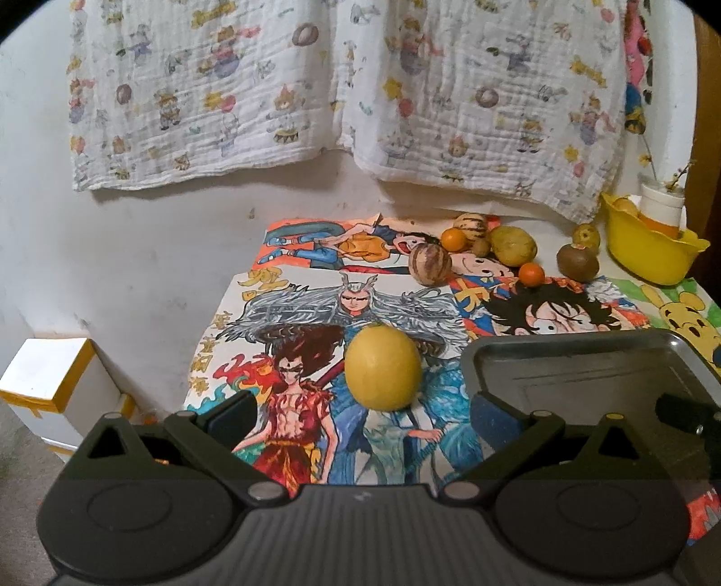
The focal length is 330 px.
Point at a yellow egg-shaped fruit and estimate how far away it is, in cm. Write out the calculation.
Location: (383, 367)
Opposite edges: (373, 410), (400, 330)
Span in the image = sqrt((400 - 373)**2 + (410 - 330)**2) = 84 px
Real span ~ 5.9 cm
Depth = focal length * real span / span in the image = 330 * 5.9 / 84 = 23.2 cm
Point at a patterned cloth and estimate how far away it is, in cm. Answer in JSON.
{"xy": [342, 90], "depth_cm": 37.7}
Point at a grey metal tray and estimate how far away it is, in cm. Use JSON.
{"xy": [594, 373], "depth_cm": 25.7}
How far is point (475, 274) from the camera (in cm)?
40.3
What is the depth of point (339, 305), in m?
0.34
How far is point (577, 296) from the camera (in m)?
0.37
